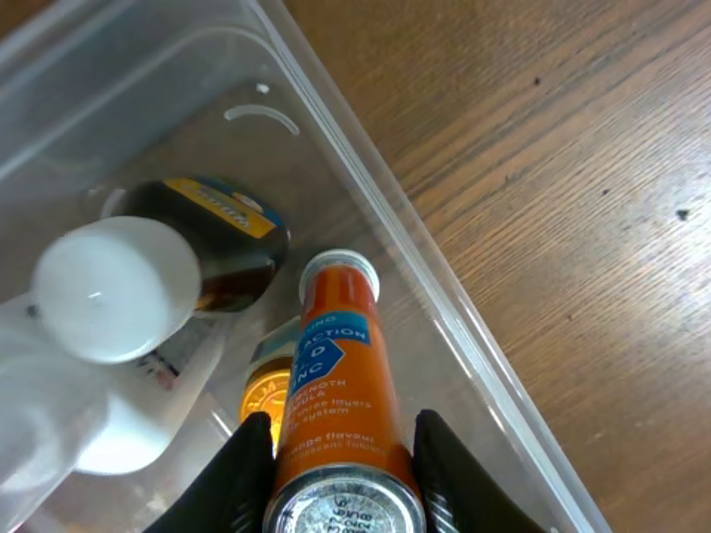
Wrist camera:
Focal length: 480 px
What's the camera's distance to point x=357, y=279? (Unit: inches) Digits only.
6.9
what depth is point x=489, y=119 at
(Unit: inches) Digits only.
8.0
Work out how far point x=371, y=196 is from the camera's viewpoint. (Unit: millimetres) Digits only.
210
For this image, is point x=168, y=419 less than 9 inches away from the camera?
Yes.
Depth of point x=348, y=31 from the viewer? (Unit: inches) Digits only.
7.7
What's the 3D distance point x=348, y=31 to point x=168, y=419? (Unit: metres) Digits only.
0.160
